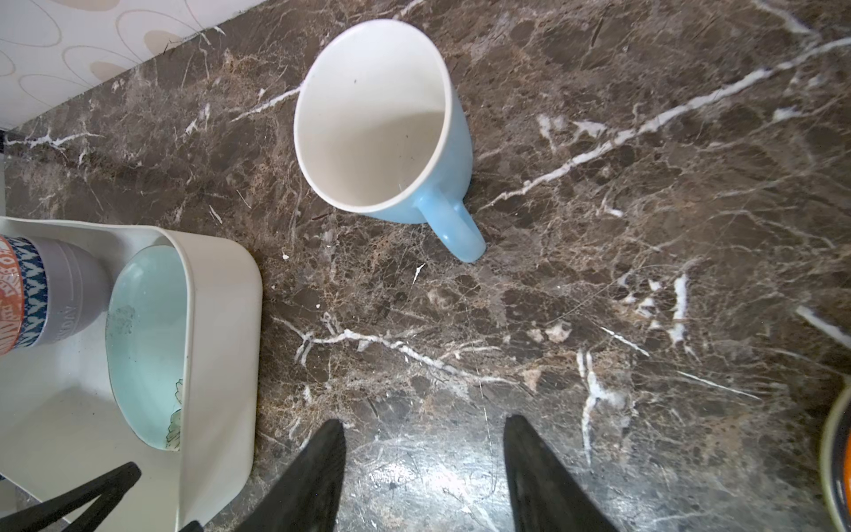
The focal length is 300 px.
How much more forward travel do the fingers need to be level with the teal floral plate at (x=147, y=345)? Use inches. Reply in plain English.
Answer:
The fingertips would draw level with the teal floral plate at (x=147, y=345) after a forward move of 8.2 in.
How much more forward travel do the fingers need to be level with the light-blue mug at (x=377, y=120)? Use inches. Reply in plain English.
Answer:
The fingertips would draw level with the light-blue mug at (x=377, y=120) after a forward move of 5.8 in.
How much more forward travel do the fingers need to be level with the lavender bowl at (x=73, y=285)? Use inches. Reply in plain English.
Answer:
The fingertips would draw level with the lavender bowl at (x=73, y=285) after a forward move of 8.6 in.
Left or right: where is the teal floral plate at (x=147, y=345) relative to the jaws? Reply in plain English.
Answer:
For alignment with the teal floral plate at (x=147, y=345), the direction of travel is left.
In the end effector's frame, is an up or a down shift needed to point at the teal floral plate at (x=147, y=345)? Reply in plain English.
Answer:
In the gripper's own frame, pointing straight at the teal floral plate at (x=147, y=345) requires the gripper to move down.
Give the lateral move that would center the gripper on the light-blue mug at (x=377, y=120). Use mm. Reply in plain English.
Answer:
The left/right displacement of the light-blue mug at (x=377, y=120) relative to the tool tip is 28 mm left.
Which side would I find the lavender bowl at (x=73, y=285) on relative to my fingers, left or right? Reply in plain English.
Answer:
Relative to the end effector, the lavender bowl at (x=73, y=285) falls on the left.
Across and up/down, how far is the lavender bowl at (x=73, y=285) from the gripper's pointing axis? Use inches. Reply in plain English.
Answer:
The sideways and vertical offset from the gripper's axis to the lavender bowl at (x=73, y=285) is 14.9 in left and 3.0 in down.
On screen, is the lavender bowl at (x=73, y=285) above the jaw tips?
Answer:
Yes.
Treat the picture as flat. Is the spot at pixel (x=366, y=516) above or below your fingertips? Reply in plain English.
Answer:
The spot at pixel (x=366, y=516) appears below the fingertips in the picture.
